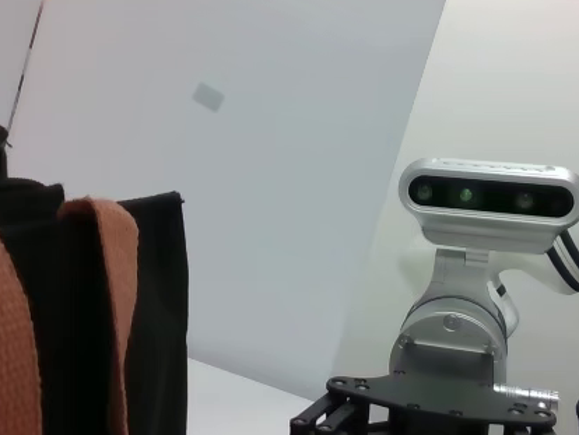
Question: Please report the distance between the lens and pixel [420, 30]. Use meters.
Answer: around 0.835 m

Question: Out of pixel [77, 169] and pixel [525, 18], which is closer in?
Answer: pixel [77, 169]

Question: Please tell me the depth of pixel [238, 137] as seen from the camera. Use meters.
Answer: around 0.855 m

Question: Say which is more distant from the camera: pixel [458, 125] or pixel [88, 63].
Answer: pixel [458, 125]

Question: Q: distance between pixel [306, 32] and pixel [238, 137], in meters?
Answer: around 0.123 m

